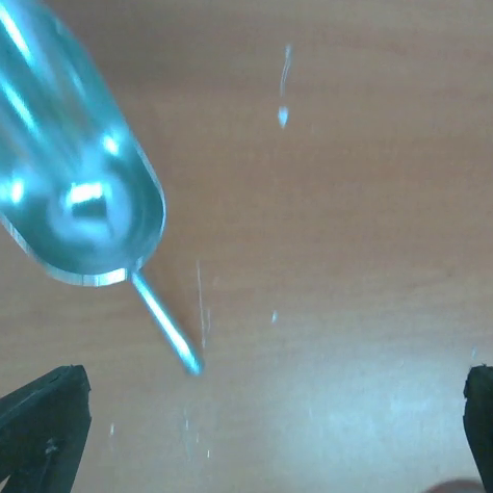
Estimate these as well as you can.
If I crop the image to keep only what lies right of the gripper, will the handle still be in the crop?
No

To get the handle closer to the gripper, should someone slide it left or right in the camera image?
Right

